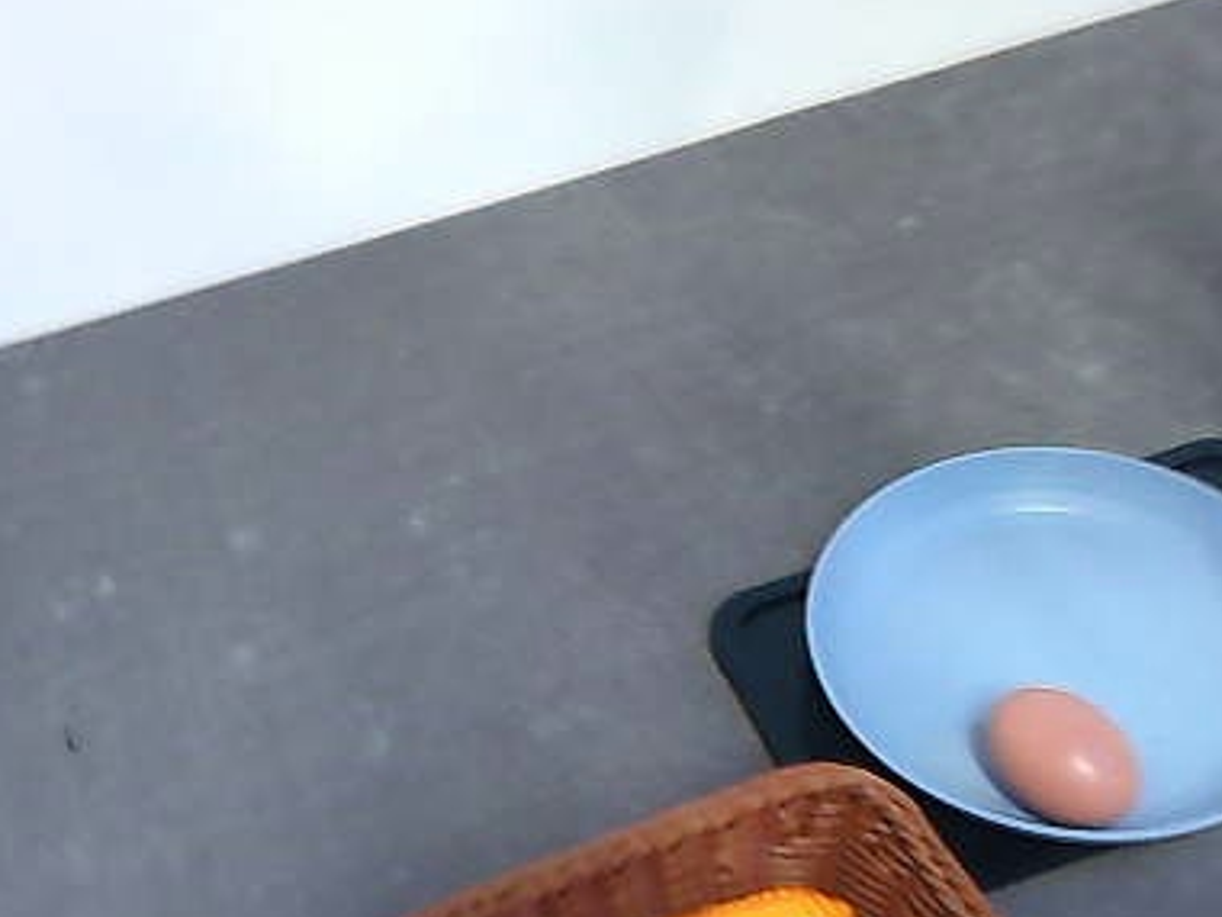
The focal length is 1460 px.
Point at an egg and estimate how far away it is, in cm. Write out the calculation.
Location: (1062, 754)
Edge pixels: (1003, 698), (1121, 816)
Span in pixels = √((1121 - 1003)² + (816 - 698)²) = 167 px
Physical span ≈ 6.0 cm
Distance = focal length × physical span / span in pixels = 1460 × 6.0 / 167 = 52.5 cm
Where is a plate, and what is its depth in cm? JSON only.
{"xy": [1098, 577], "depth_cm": 63.2}
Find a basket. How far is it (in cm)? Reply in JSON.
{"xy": [831, 828], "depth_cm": 50.6}
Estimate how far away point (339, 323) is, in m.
0.792
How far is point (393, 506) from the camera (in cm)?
69.9
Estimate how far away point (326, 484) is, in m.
0.712
